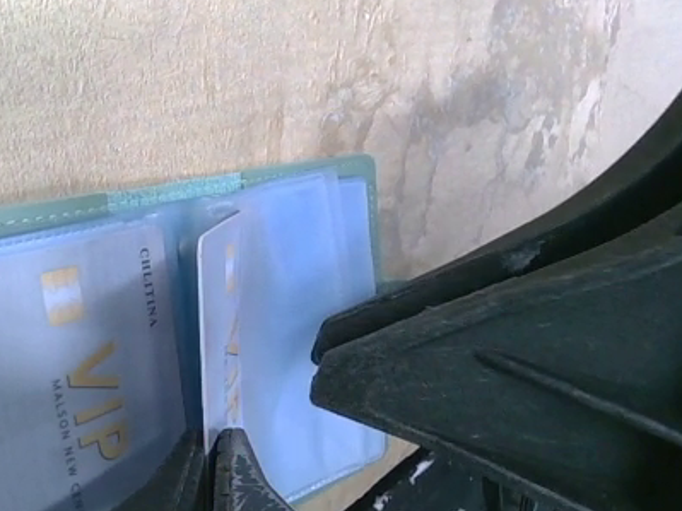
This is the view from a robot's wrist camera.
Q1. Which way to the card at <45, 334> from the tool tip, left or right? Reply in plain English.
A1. To bring the tool in line with the card at <45, 334>, nudge it left.

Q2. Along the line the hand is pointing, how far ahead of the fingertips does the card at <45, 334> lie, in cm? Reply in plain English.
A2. The remaining forward travel before the fingers are even with the card at <45, 334> is 0.8cm.

